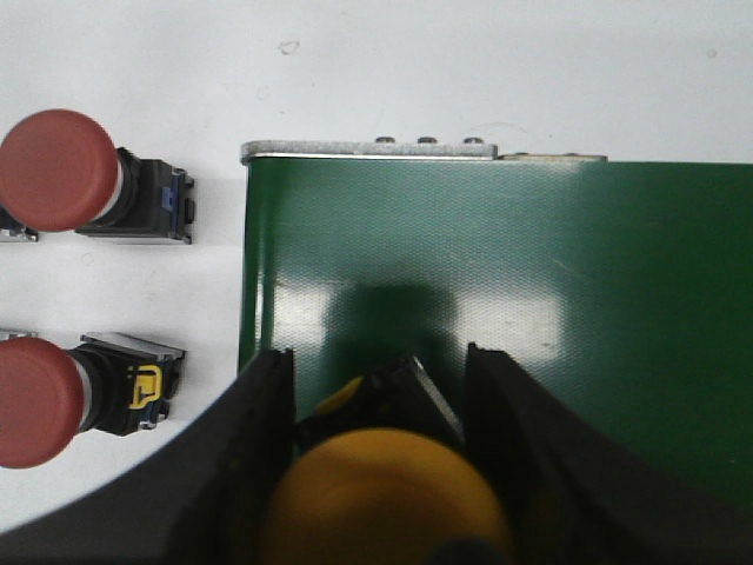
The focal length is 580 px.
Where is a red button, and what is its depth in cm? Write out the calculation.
Location: (59, 159)
Endpoints: (58, 110), (58, 230)
Size in the image = 230 - 110 = 120 px
Real size ≈ 3.7 cm
Depth = focal length · real size / size in the image = 580 · 3.7 / 120 = 17.9 cm
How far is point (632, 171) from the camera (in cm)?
17.3
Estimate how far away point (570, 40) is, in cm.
25.1
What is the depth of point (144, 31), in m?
0.260
